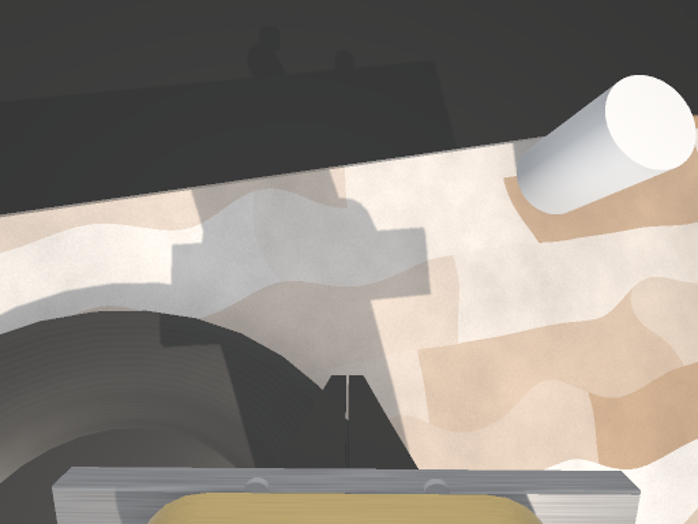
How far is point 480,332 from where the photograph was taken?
169 millimetres

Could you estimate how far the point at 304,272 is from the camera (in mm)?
162

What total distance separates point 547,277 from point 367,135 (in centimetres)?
87.7

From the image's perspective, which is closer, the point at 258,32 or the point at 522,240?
the point at 522,240

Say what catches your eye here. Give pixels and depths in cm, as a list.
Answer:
- cylinder (608, 146): 13.5 cm

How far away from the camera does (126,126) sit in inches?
35.06

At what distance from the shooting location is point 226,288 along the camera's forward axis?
156 millimetres

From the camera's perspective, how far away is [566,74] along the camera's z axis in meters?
1.115

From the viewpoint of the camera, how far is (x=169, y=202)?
15.9 centimetres

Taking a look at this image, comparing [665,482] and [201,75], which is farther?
[201,75]

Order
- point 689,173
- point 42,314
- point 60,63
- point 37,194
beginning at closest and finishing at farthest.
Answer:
point 42,314 < point 689,173 < point 37,194 < point 60,63

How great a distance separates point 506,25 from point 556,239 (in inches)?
48.78

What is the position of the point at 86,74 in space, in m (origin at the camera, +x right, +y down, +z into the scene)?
(-0.658, -0.470, 0.898)

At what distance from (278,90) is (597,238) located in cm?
95.4

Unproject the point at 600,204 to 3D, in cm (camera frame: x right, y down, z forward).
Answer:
(13.4, -3.1, 19.1)

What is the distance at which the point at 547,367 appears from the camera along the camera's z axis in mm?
171

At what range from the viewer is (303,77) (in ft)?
3.226

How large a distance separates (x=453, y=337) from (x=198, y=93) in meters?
1.001
